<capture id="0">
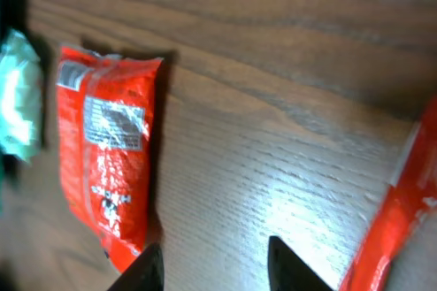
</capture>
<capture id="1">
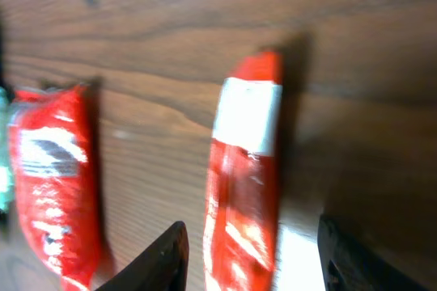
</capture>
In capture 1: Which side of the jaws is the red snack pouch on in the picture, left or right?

left

